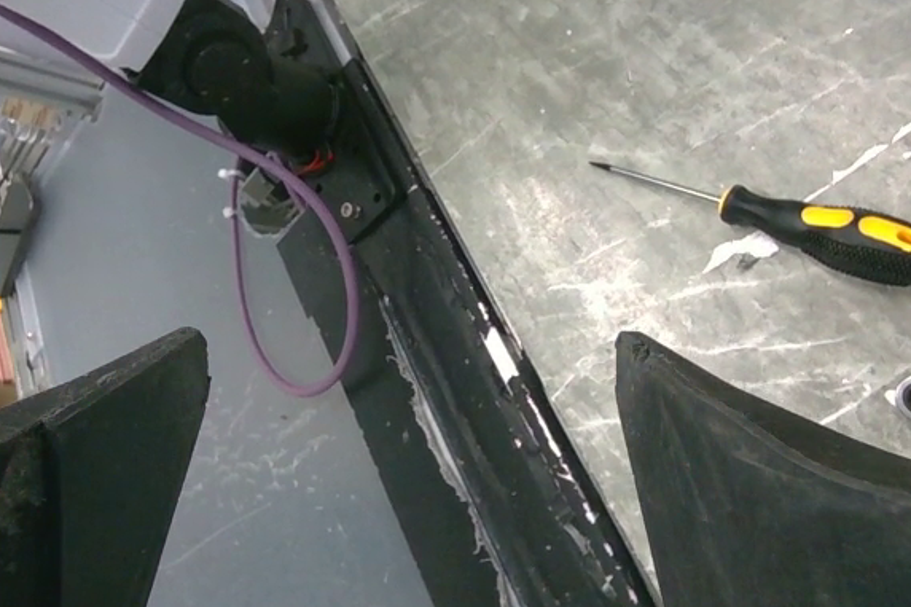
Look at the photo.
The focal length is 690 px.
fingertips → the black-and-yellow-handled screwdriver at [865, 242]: 0.202 m
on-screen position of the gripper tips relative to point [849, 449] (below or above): above
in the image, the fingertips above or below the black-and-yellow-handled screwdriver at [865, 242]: below
